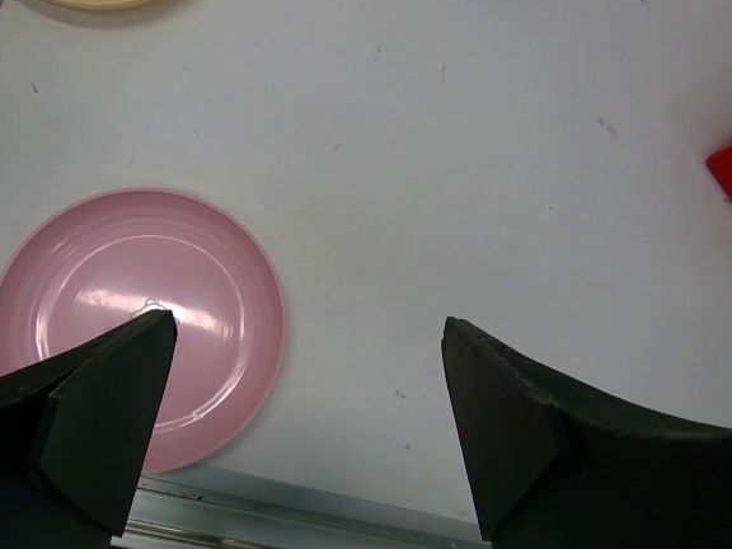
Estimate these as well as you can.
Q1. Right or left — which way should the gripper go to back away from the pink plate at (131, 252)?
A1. Right

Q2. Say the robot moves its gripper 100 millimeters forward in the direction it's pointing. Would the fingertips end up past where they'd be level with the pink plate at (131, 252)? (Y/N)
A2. N

